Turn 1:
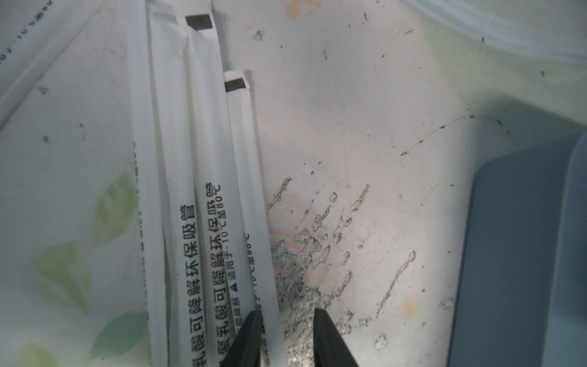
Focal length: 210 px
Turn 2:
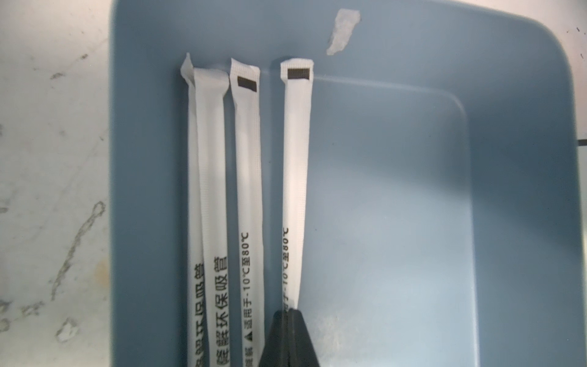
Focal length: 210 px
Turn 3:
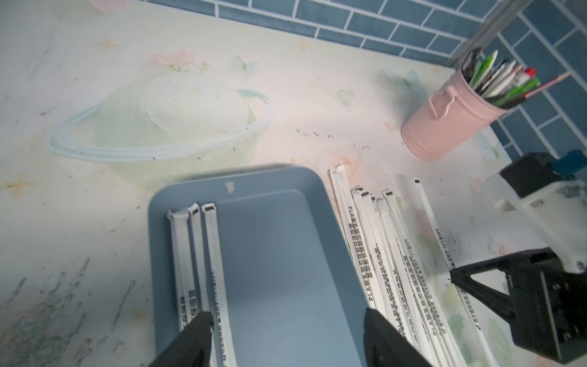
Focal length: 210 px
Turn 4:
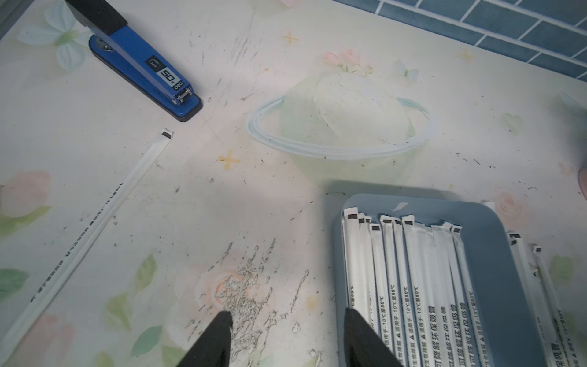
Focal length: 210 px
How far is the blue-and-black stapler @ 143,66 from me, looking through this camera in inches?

8.3

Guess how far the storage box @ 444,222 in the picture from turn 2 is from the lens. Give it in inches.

4.8

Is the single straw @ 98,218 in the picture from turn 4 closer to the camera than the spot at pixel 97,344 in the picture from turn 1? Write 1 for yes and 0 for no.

0

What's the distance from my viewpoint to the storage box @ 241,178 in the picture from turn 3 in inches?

9.0

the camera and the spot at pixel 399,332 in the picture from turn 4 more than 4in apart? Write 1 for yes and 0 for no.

1

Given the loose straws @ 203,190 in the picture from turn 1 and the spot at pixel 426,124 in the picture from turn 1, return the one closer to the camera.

loose straws @ 203,190 in the picture from turn 1

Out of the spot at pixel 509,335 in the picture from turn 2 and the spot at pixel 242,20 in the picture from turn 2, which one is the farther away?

spot at pixel 509,335 in the picture from turn 2

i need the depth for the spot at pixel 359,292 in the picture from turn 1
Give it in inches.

4.4

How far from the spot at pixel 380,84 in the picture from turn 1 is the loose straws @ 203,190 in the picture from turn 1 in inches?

4.3

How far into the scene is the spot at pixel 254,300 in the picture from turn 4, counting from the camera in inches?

7.9

